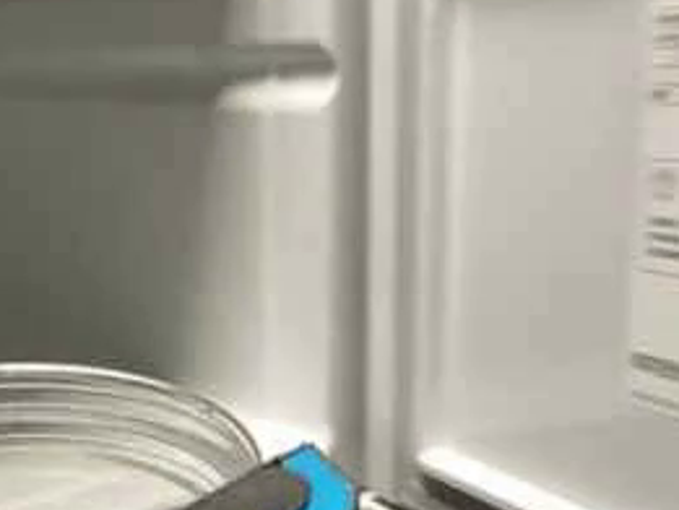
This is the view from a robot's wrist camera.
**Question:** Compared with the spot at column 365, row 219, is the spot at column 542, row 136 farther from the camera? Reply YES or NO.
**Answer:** NO

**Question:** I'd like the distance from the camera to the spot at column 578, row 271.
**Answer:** roughly 32.2 cm

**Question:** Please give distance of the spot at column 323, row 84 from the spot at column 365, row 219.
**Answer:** roughly 4.7 cm

